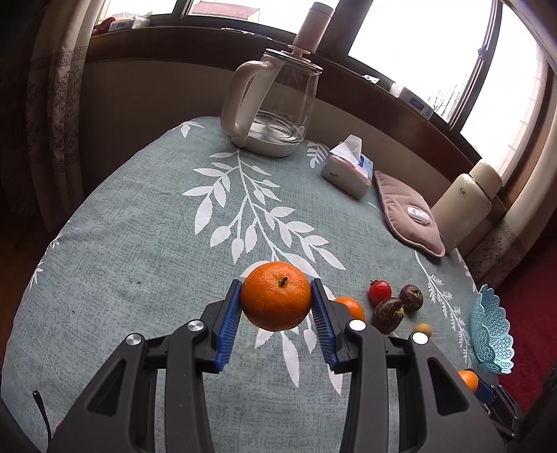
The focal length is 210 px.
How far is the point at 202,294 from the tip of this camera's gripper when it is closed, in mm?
74

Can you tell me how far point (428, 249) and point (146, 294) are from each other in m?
0.439

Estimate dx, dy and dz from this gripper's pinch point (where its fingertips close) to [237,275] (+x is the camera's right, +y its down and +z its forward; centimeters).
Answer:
(-3.5, 0.7, 6.1)

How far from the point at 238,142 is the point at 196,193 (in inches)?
6.65

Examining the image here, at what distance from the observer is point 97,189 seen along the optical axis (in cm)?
17.8

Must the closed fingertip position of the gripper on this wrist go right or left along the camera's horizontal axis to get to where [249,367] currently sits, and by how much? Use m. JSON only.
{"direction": "left", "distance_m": 0.020}

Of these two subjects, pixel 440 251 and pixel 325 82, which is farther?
pixel 325 82

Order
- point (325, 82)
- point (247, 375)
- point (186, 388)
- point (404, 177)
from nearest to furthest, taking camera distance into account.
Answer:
1. point (186, 388)
2. point (247, 375)
3. point (325, 82)
4. point (404, 177)

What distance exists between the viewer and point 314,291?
0.354 feet

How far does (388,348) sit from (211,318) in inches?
2.90

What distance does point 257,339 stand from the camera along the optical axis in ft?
0.516

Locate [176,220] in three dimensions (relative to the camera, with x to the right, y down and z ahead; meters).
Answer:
(-0.102, -0.010, 0.202)

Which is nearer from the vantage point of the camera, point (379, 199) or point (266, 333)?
point (266, 333)

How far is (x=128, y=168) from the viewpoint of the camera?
0.699ft

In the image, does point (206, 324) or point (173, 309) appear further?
point (173, 309)

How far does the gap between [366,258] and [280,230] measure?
0.417 feet

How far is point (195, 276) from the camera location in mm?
174

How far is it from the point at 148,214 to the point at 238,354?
0.517 feet

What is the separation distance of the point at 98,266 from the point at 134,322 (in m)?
0.061

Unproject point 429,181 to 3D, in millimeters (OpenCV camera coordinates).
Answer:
(522, -167, 581)

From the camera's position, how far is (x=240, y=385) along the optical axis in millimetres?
126

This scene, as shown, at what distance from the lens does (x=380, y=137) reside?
522mm

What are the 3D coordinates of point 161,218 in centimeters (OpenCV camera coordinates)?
(-11.7, -1.1, 19.5)

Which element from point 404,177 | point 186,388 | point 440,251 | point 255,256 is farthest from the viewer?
point 404,177

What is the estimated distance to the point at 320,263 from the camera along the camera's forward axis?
239 millimetres

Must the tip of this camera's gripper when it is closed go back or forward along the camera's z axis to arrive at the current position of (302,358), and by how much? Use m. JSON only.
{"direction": "forward", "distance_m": 0.028}

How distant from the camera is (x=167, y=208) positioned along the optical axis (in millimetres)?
206
